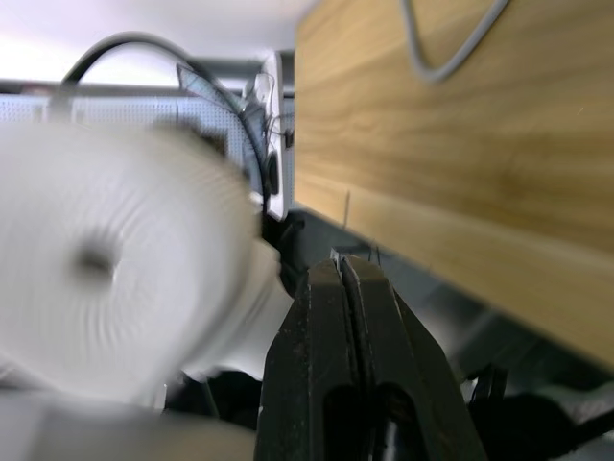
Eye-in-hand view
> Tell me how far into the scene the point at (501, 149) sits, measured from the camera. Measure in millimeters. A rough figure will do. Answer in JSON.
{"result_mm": 249}
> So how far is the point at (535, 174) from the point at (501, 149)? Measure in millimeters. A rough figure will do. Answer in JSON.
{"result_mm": 32}
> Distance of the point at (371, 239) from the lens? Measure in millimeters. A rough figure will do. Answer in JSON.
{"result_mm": 436}
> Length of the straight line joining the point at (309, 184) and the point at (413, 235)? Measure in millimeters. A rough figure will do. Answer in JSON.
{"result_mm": 331}
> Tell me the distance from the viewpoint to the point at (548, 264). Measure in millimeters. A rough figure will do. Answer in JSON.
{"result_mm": 223}
